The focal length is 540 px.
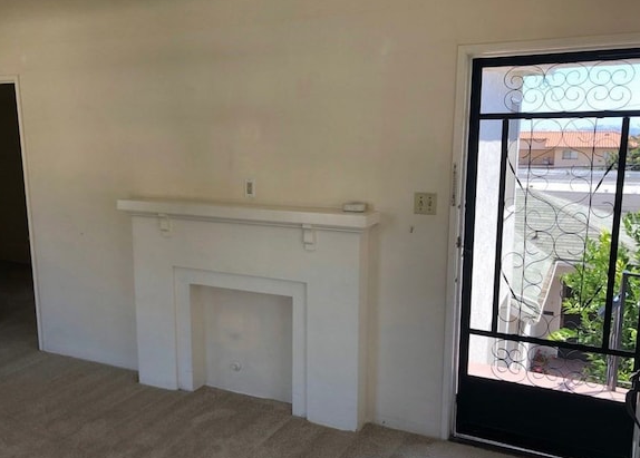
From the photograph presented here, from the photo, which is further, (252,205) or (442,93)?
(252,205)

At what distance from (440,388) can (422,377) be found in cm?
11

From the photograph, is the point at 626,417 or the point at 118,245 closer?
the point at 626,417

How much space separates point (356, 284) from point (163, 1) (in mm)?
1929

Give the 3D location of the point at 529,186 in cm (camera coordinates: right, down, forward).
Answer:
(97, -20, 252)

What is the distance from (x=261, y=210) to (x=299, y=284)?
0.45 meters

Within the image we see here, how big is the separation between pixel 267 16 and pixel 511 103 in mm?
1308

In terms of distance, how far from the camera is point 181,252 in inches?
123

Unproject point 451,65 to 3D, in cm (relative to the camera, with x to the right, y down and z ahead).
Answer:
(60, -75, 249)

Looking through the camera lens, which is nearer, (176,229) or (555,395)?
(555,395)

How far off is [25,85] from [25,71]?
9cm

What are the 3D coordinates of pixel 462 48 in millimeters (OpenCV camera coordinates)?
(645, -820, 2456)

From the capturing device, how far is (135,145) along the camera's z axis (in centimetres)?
329

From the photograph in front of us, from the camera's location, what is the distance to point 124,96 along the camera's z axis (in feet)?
10.7

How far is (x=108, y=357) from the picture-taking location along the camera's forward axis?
3611mm

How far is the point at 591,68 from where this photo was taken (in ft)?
7.67

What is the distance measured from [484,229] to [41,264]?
2993mm

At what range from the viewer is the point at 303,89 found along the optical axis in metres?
2.78

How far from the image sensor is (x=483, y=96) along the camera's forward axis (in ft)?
8.35

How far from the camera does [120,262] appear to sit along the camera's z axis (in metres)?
3.46

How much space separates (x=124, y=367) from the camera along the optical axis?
355cm
